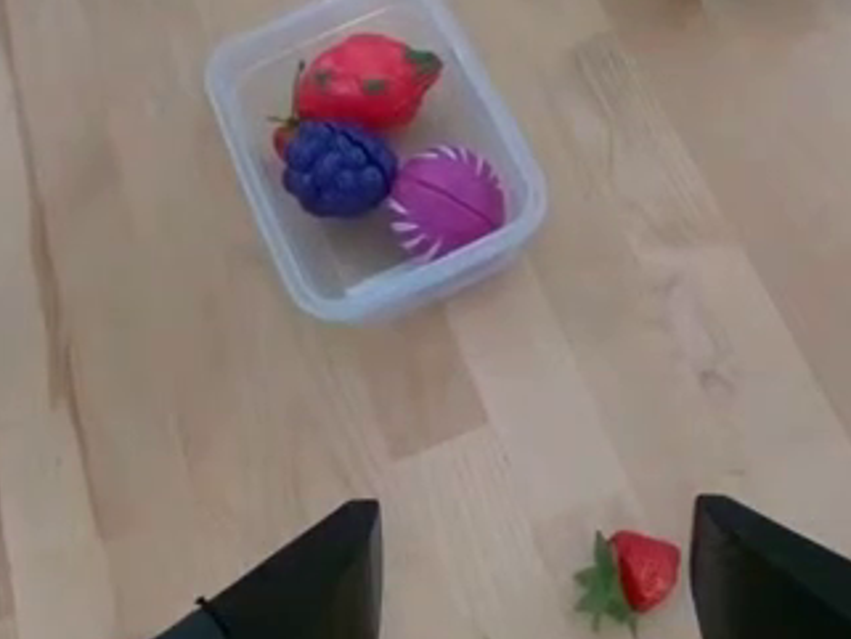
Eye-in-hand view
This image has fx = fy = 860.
**Question:** If the magenta ball were pulled directly toward the strawberry located at x=626, y=581, would it move to the left or right in the image?
(a) right
(b) left
**Answer:** a

**Question:** Discarding the one that sits lower in the picture, which of the magenta ball or the strawberry located at x=626, y=581 is kept?
(a) the strawberry
(b) the magenta ball
**Answer:** b

**Question:** The strawberry located at x=626, y=581 should sit in the middle of the final image. Trimming is not allowed, only adding canvas: which side, left or right?
(a) left
(b) right
**Answer:** b

**Question:** If the robot must leave behind whichever item appears nearer the top of the photo, which of the strawberry located at x=626, y=581 or the magenta ball does it take?
(a) the magenta ball
(b) the strawberry
**Answer:** b

